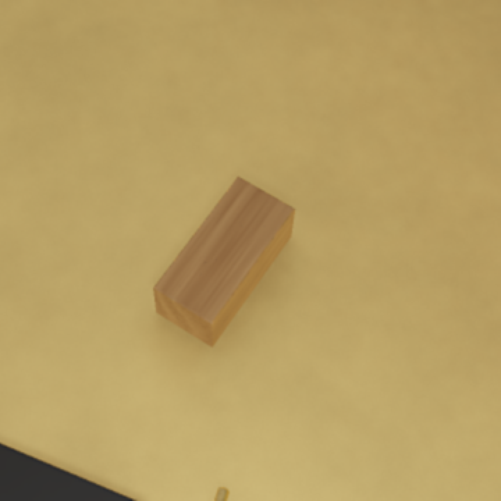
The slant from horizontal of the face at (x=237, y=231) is 0°.
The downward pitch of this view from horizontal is 64°.
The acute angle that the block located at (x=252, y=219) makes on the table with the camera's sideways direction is 57°.
